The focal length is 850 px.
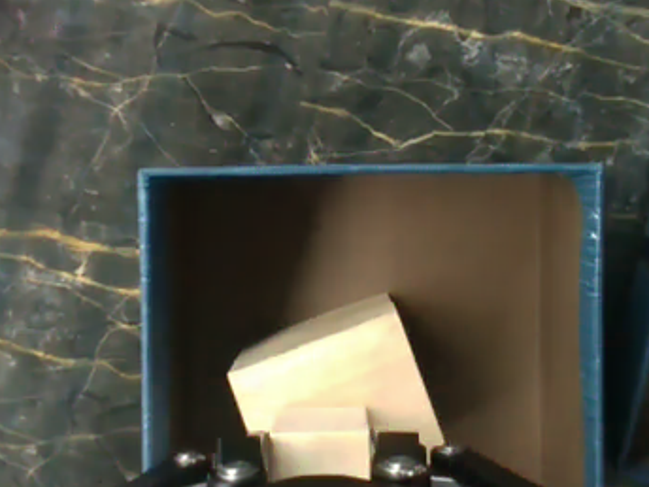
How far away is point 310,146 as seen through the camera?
0.357m

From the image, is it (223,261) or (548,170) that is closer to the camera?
(548,170)

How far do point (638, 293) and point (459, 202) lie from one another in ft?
0.275

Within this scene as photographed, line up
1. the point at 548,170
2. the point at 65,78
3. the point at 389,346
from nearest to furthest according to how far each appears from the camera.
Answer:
the point at 389,346 → the point at 548,170 → the point at 65,78

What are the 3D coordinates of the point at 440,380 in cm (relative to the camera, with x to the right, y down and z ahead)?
(5.0, 5.8, 36.7)

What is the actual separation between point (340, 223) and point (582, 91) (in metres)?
0.116

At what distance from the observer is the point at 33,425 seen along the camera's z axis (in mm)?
368

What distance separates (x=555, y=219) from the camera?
34.5cm

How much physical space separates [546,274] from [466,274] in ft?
0.107

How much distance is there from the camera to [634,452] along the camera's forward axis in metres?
0.367

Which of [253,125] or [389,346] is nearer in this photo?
[389,346]

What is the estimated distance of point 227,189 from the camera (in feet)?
1.172

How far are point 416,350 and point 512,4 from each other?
5.94 inches

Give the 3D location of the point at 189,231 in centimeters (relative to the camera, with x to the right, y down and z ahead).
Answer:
(-5.7, -0.5, 35.9)

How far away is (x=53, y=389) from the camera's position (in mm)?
366

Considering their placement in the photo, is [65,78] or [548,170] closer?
[548,170]

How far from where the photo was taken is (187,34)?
351mm

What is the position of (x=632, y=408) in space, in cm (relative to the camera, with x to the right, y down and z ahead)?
(12.3, 6.6, 34.3)

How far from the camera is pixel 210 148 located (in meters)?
0.356

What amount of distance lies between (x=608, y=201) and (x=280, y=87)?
0.485 ft

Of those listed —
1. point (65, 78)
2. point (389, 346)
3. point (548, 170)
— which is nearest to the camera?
point (389, 346)

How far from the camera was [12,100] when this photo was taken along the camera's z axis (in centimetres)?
35.2

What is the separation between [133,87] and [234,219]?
0.227 feet
